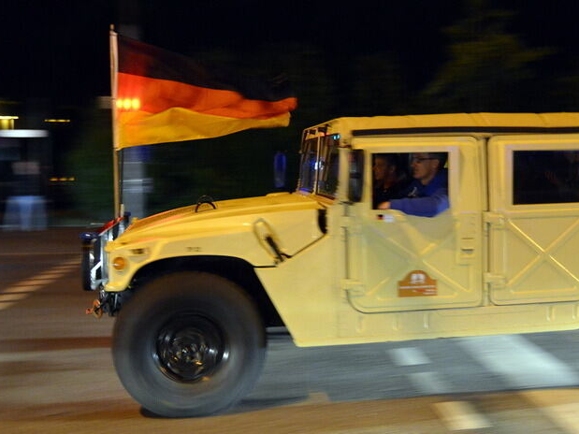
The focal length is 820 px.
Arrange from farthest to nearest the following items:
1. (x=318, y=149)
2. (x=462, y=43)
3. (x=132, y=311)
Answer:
1. (x=462, y=43)
2. (x=318, y=149)
3. (x=132, y=311)

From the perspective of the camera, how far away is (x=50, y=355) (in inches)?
291

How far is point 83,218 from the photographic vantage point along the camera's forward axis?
1880 cm

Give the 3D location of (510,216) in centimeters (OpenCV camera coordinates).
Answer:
(154, 0, 561)

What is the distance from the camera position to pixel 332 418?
546cm

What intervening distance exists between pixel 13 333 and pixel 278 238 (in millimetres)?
4010

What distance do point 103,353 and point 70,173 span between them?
39.3 feet

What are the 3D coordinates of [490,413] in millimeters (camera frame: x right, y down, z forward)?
(1358, 1332, 5448)

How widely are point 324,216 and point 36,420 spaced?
2367mm

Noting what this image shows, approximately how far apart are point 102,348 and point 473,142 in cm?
395

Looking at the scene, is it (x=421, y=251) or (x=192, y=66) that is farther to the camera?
(x=192, y=66)

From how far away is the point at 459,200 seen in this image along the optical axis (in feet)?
18.2

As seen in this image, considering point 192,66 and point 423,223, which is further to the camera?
point 192,66

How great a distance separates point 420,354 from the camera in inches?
275

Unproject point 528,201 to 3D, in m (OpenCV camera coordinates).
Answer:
(1.67, -0.11, 5.64)

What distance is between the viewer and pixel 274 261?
5484 millimetres

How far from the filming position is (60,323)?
8706 mm

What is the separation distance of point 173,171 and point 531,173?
506 inches

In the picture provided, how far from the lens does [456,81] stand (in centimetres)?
1719

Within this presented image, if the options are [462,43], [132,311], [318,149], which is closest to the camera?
[132,311]

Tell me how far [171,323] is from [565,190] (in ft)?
9.46

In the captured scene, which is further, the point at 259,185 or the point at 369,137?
the point at 259,185

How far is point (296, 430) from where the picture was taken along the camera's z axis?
5270 millimetres
